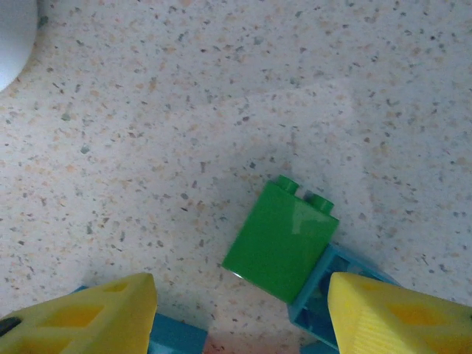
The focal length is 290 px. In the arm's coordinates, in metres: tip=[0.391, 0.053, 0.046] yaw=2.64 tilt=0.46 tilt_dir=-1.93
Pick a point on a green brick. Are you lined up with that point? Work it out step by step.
Green brick: at (287, 230)
Going straight down, the gripper lands at: (244, 268)
Offset right in the image: about 0.016 m
Offset up in the image: about 0.016 m
Image right, in the arm's axes = (cos(yaw), sin(yaw)) = (cos(2.64), sin(2.64)) = (-0.877, 0.481)
Image up, in the arm's axes = (-sin(yaw), cos(yaw)) = (-0.481, -0.877)
Move = offset right * image right + offset up * image up = 0.016 * (-0.877, 0.481) + 0.016 * (-0.481, -0.877) = (-0.022, -0.006) m
New position = tip + move = (0.391, 0.053) + (-0.022, -0.006) = (0.369, 0.047) m
Length of the move = sqrt((-0.022)^2 + (-0.006)^2) = 0.023 m
Lined up (within 0.02 m)? 0.023 >= 0.02, so no
